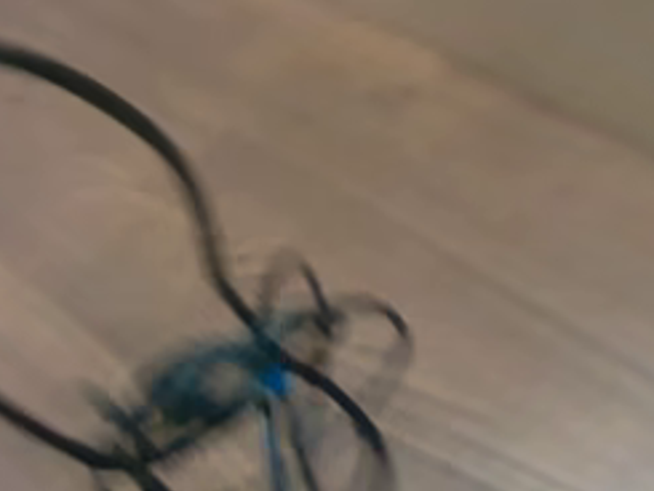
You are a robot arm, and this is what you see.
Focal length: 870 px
[request] Estimate the camera's range to the spot at pixel (262, 388). [mm] Just the number.
[reply] 599
[request] From where the camera stands, is the spot at pixel (108, 340) or the spot at pixel (12, 36) closer?
[reply] spot at pixel (108, 340)
[request] Could you tell me how far apart the spot at pixel (343, 148) and the spot at pixel (145, 366) really are (mm)? Just the number.
[reply] 240
[request] Is the gap between the camera and the spot at pixel (166, 369) smaller than 900 millimetres? Yes or no?
[reply] Yes
[request] The spot at pixel (233, 326): less than 370 millimetres from camera? Yes or no?
[reply] No
[request] Could you estimate how far the spot at pixel (145, 366) is from the camera (mm)? Just the number.
[reply] 635
